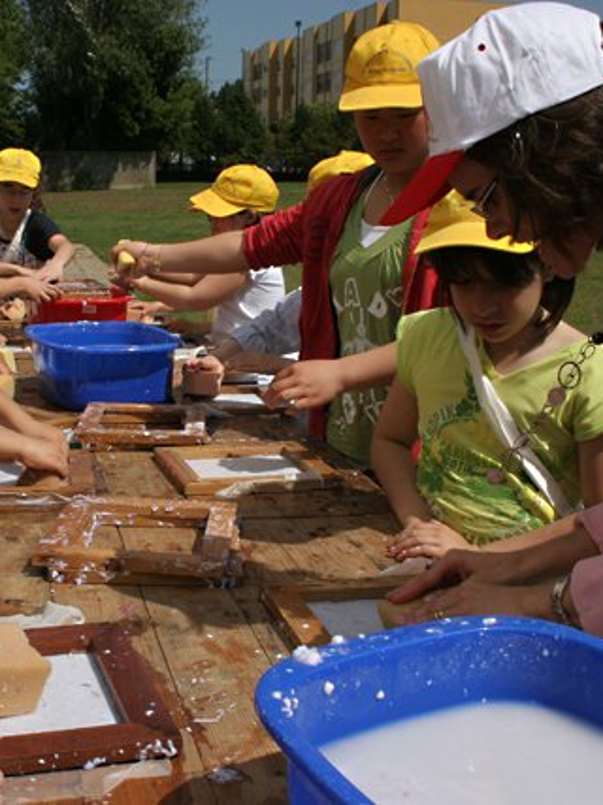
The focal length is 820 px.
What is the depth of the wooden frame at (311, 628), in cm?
160.3
